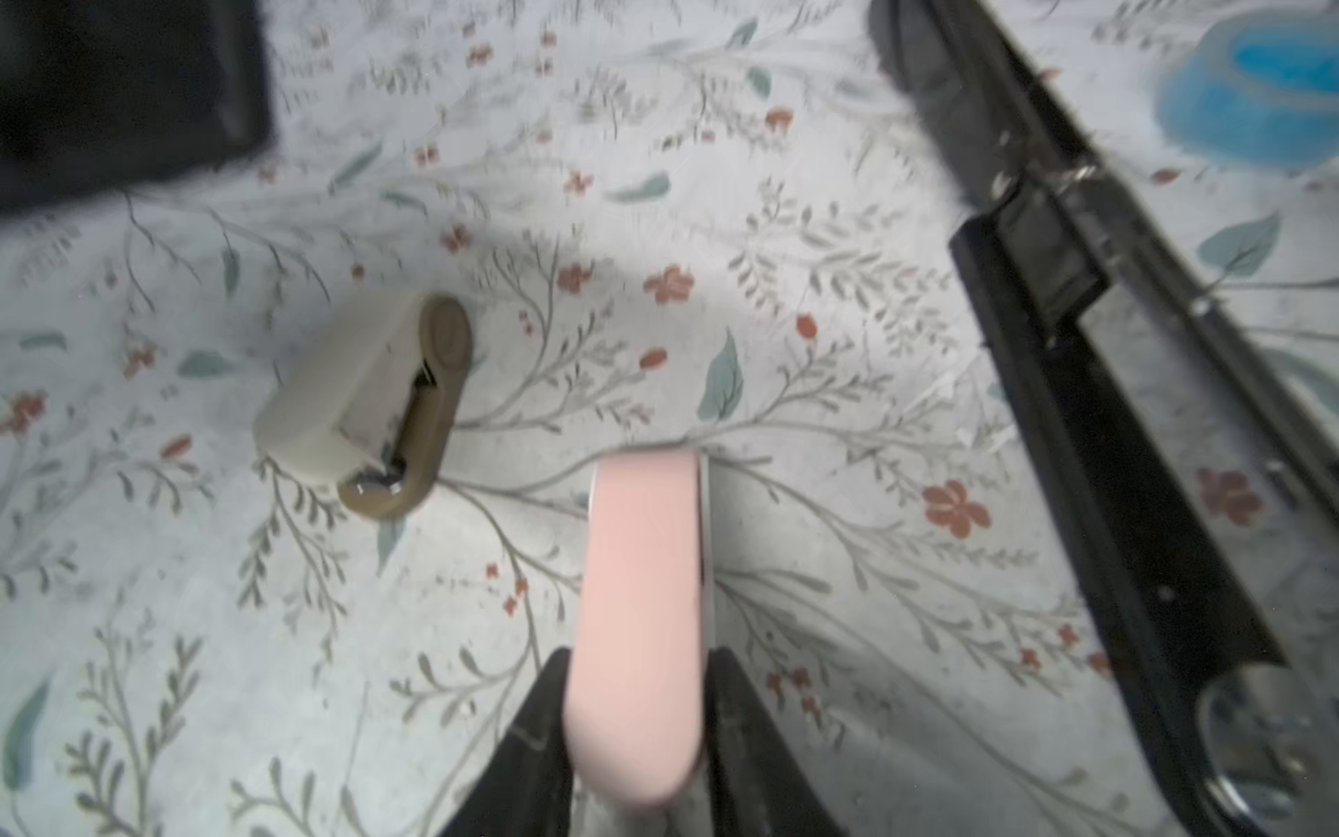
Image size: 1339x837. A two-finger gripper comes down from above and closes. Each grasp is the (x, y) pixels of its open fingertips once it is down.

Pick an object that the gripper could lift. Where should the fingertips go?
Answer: [[331, 543], [464, 285]]

